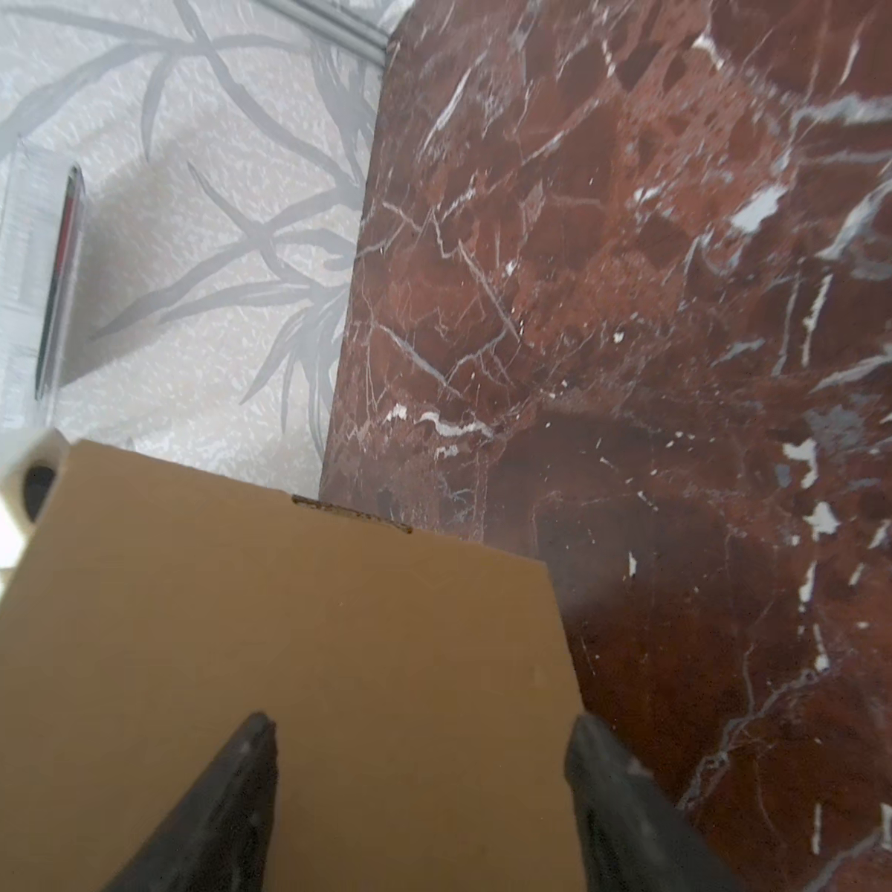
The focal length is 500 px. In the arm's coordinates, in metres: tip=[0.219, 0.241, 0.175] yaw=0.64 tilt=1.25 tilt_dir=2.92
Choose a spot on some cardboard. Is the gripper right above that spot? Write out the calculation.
Cardboard: at (198, 602)
Spot straight below the gripper: (850, 690)
Offset right in the picture ≈ -0.039 m
Offset up in the picture ≈ 0.024 m
Picture right, in the arm's axes = (cos(yaw), sin(yaw)) = (cos(0.64), sin(0.64)) = (0.802, 0.597)
Picture up, in the arm's axes = (-sin(yaw), cos(yaw)) = (-0.597, 0.802)
Move = offset right × picture right + offset up × picture up = -0.039 × (0.802, 0.597) + 0.024 × (-0.597, 0.802) = (-0.046, -0.004) m
New position = tip + move = (0.219, 0.241) + (-0.046, -0.004) = (0.173, 0.237) m
Distance to move = √((-0.046)² + (-0.004)²) = 0.046 m
Lined up (within 0.02 m)? 0.046 ≥ 0.02, so no
